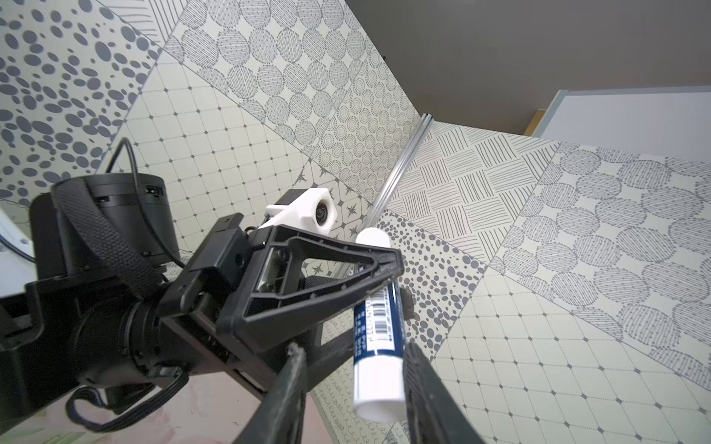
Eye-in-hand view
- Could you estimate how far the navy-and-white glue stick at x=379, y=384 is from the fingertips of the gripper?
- roughly 0.012 metres
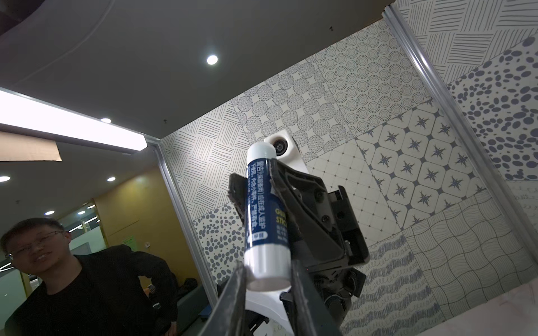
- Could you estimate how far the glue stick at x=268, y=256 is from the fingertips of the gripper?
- roughly 0.012 metres
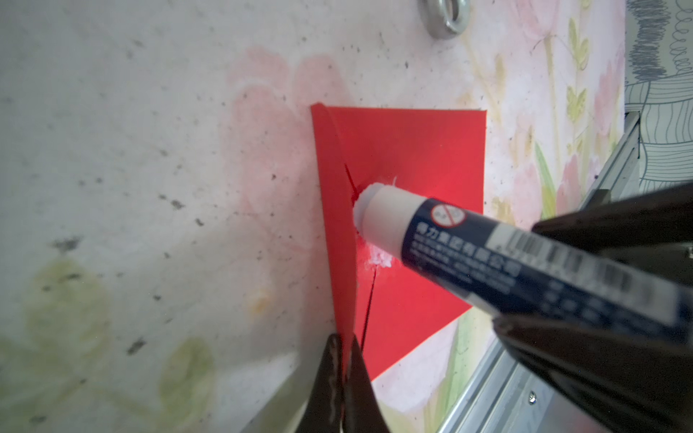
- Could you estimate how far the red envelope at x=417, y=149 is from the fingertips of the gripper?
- roughly 0.086 metres
